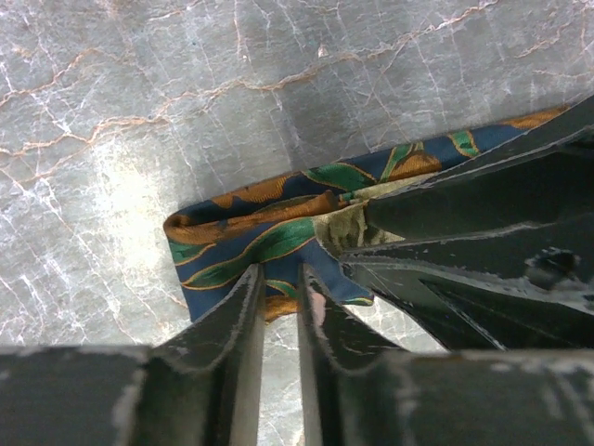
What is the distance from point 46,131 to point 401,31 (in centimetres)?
14.6

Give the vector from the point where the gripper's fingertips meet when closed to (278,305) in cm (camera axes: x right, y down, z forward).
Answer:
(-0.1, 1.4, 1.2)

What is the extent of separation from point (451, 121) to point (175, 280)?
138 millimetres

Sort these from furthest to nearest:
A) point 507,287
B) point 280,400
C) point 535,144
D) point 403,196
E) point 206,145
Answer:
point 280,400
point 206,145
point 403,196
point 535,144
point 507,287

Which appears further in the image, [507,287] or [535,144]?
[535,144]

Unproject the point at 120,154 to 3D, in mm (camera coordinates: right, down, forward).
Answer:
(-70, -27, 155)

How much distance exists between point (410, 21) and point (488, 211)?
0.091 meters

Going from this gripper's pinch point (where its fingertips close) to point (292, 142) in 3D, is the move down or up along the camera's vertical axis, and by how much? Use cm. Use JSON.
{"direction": "up", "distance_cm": 5.2}

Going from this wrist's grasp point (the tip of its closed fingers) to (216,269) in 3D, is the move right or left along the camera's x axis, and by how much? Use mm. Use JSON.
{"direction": "left", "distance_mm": 24}

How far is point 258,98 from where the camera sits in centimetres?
16.1

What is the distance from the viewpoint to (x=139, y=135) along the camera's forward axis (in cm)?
15.5

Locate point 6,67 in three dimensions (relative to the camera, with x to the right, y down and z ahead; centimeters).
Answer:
(-10.6, -5.7, 14.2)

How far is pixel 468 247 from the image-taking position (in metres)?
0.096

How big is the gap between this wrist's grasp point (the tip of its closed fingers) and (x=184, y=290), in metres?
0.041

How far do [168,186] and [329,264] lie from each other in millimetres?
72

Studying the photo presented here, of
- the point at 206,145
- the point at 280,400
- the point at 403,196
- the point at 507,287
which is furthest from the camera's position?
the point at 280,400

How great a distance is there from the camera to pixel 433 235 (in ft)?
0.464

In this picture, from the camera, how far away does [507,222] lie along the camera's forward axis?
120mm

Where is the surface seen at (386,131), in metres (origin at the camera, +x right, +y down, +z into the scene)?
(0.038, -0.039, 0.173)

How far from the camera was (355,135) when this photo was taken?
171 mm

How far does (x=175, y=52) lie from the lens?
151 mm

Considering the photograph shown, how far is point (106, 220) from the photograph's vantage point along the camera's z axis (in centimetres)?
15.9

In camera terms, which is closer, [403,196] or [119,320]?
[403,196]

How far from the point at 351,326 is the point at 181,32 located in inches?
4.93

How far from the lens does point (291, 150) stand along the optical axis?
0.167m

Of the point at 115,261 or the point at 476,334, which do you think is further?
the point at 115,261

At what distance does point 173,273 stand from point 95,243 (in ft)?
0.110
